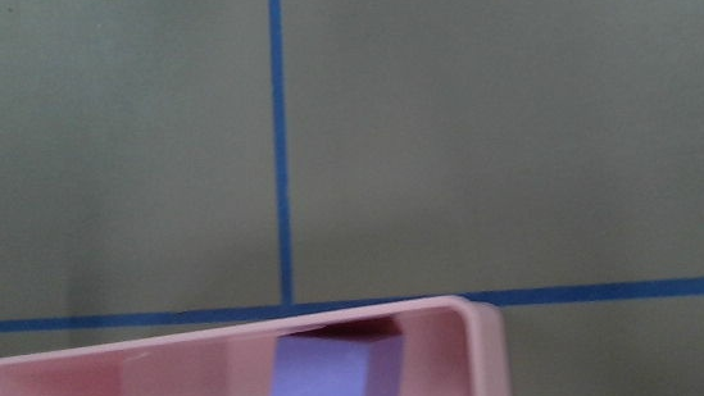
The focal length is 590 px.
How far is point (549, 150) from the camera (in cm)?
37.1
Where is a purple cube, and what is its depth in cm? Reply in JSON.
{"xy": [335, 388], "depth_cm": 33.9}
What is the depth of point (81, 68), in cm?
50.7
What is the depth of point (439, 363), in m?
0.380
